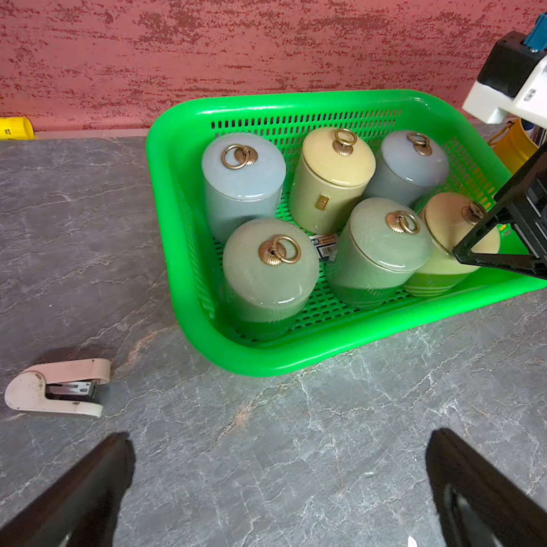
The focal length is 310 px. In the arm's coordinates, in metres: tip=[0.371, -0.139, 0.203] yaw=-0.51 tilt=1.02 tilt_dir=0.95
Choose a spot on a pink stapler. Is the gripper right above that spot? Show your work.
Pink stapler: at (53, 386)
Going straight down, the gripper lands at: (239, 461)
Gap right in the picture ≈ -0.150 m
Gap up in the picture ≈ 0.047 m
Picture right, in the arm's axes = (cos(yaw), sin(yaw)) = (cos(-0.51), sin(-0.51)) = (0.873, -0.488)
Picture up, in the arm's axes = (-sin(yaw), cos(yaw)) = (0.488, 0.873)
Move = gap right × picture right + gap up × picture up = -0.150 × (0.873, -0.488) + 0.047 × (0.488, 0.873) = (-0.108, 0.114) m
Target = tip + move = (0.371, -0.139) + (-0.108, 0.114) = (0.263, -0.025) m
Length of the move = √((-0.108)² + 0.114²) = 0.157 m
Lined up (within 0.02 m)? 0.157 ≥ 0.02, so no
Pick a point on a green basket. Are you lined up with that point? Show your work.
Green basket: at (342, 331)
Going straight down, the gripper lands at: (239, 461)
Gap right in the picture ≈ 0.063 m
Gap up in the picture ≈ 0.074 m
Picture right, in the arm's axes = (cos(yaw), sin(yaw)) = (cos(-0.51), sin(-0.51)) = (0.873, -0.488)
Picture up, in the arm's axes = (-sin(yaw), cos(yaw)) = (0.488, 0.873)
Move = gap right × picture right + gap up × picture up = 0.063 × (0.873, -0.488) + 0.074 × (0.488, 0.873) = (0.091, 0.034) m
Target = tip + move = (0.371, -0.139) + (0.091, 0.034) = (0.462, -0.105) m
Length of the move = √(0.091² + 0.034²) = 0.097 m
Lined up (within 0.02 m)? 0.097 ≥ 0.02, so no
